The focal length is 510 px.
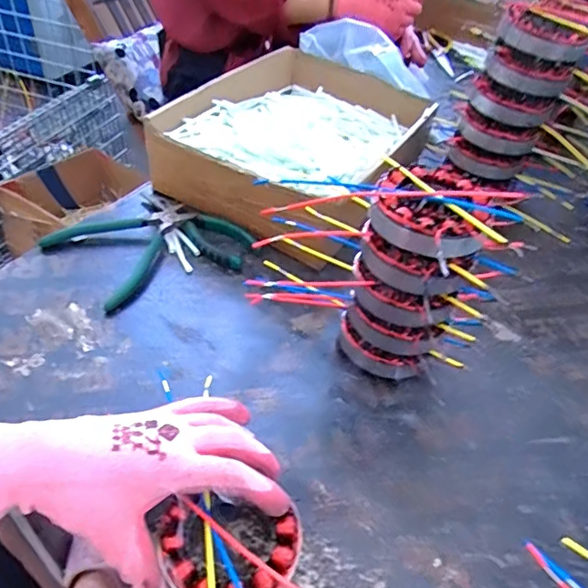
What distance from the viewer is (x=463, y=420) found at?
1.424 ft

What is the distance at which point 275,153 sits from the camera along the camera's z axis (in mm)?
548

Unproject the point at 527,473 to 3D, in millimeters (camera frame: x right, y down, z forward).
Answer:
(184, 141, 405)

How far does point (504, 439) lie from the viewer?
1.392 feet

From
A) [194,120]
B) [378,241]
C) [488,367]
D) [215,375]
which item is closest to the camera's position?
[378,241]

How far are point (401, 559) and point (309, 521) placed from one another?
6.6cm

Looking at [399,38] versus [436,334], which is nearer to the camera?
[436,334]

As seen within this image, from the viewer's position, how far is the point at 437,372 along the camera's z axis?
0.463m

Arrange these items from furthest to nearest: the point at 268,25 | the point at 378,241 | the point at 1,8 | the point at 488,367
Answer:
the point at 1,8, the point at 268,25, the point at 488,367, the point at 378,241

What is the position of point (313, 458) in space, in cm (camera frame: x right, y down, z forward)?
(1.5, 12.6, 39.4)

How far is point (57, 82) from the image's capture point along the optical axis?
1.349 meters

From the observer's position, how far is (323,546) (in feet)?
1.146

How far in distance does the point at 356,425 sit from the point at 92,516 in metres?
0.213

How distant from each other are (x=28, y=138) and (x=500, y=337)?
1.071 metres

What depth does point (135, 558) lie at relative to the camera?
294 millimetres

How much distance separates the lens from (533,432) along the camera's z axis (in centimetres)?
43.2

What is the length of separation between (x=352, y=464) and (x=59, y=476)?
0.692 ft

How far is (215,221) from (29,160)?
31.31 inches

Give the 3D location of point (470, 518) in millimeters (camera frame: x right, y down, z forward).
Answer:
(129, 163, 375)

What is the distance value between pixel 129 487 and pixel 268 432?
0.133 m

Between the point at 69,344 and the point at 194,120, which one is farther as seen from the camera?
the point at 194,120

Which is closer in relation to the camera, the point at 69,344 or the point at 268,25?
the point at 69,344

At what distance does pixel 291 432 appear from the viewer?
1.340 feet
